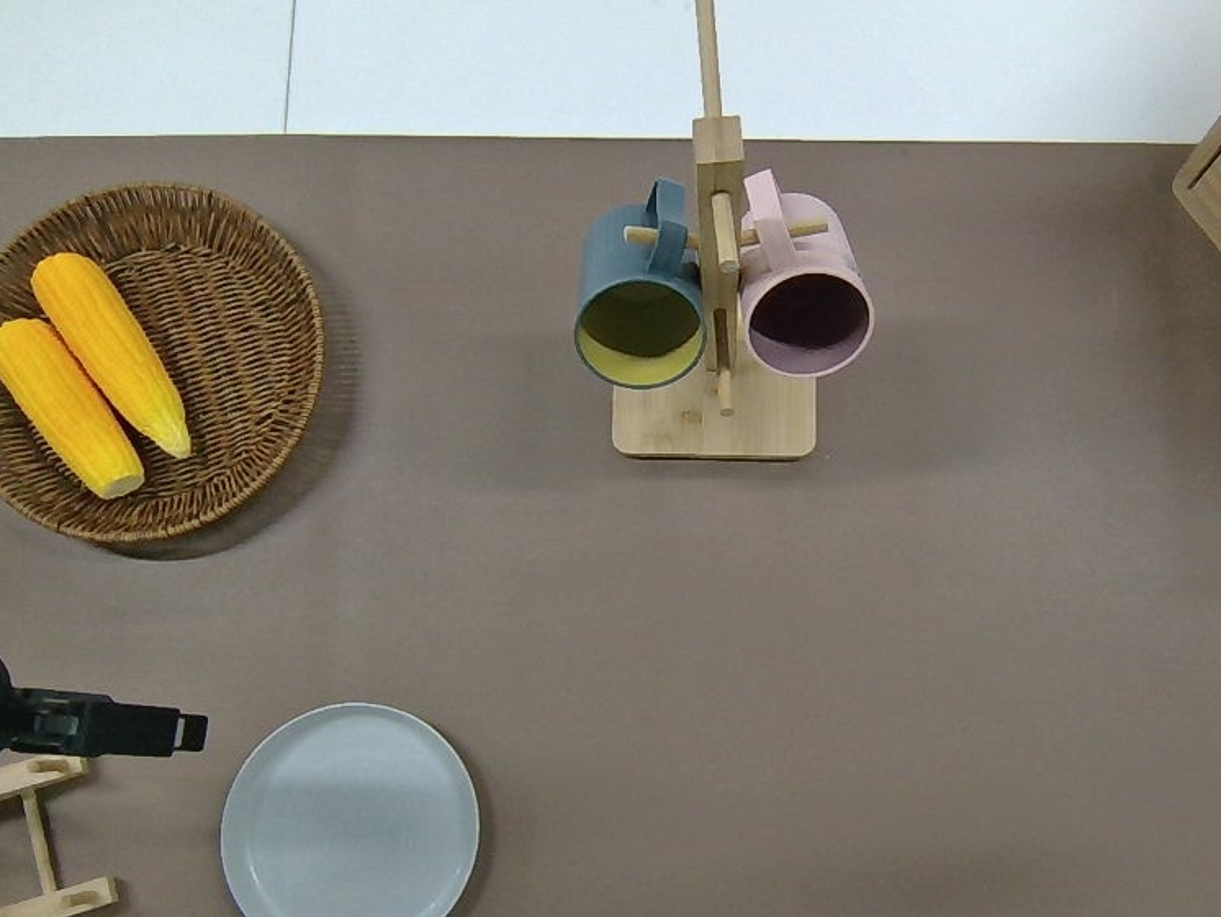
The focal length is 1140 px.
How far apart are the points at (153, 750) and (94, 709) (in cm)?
4.2
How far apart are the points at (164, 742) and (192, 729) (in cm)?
4.0
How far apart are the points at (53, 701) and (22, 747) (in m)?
0.032
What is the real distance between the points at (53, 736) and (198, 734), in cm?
8.5
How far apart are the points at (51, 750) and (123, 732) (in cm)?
4.6
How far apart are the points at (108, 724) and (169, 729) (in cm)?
3.6
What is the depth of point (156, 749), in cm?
61.9
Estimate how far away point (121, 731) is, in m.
0.601
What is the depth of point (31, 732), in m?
0.587
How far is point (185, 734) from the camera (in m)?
0.660
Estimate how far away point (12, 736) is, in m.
0.579
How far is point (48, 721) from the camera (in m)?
0.593
